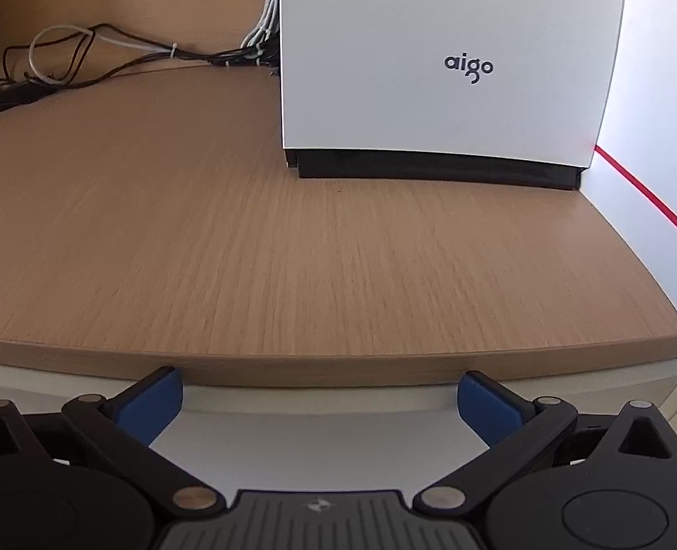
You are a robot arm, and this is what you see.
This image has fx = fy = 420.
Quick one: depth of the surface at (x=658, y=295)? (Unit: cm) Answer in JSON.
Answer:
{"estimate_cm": 18.2}
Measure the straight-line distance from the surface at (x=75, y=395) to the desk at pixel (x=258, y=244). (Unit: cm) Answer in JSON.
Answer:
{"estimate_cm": 10.7}
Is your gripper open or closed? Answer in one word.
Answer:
Open
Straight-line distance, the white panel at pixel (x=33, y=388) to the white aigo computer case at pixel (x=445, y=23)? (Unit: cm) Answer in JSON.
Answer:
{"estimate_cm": 26.3}
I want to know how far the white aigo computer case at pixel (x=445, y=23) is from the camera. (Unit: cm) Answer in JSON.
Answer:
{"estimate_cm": 19.5}
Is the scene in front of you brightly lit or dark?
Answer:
Brightly lit
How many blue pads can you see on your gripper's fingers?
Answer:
Two blue pads
